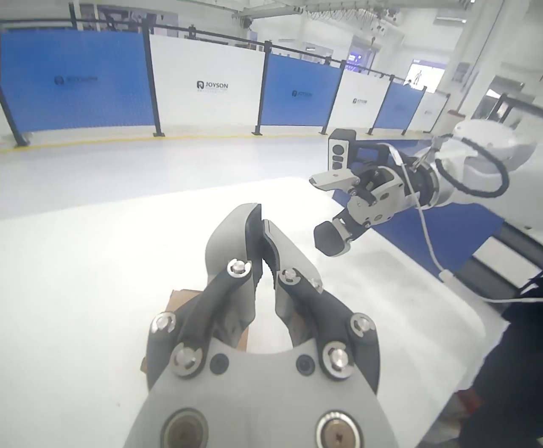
ok so the spot at pixel (344, 23) and the spot at pixel (231, 360), which one is further away from the camera in this shot -> The spot at pixel (344, 23).
ok so the spot at pixel (55, 353) and the spot at pixel (237, 29), which one is further away from the camera in this shot -> The spot at pixel (237, 29).
ok so the spot at pixel (186, 63) and the spot at pixel (255, 212), which one is further away from the camera in this shot -> The spot at pixel (186, 63).
